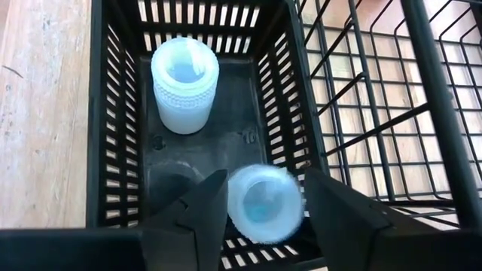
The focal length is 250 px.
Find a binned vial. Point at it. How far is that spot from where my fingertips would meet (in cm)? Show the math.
Where the fingertips would meet: at (265, 180), depth: about 10.9 cm
Binned vial: at (184, 85), depth: about 11.5 cm
Ahead = object depth - fingertip depth = 11.5 - 10.9 = 0.6 cm
Right of the fingertips: about -3.7 cm
Down from the fingertips: about -4.3 cm
Total distance = sqrt(ahead^2 + right^2 + down^2) = sqrt(0.6^2 + (-3.7)^2 + (-4.3)^2) = 5.7 cm
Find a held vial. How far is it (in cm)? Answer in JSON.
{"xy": [263, 209], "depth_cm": 10.3}
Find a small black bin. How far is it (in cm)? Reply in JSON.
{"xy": [120, 113], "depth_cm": 13.3}
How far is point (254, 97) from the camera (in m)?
0.19
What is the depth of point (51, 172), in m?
0.14
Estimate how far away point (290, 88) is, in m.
0.15
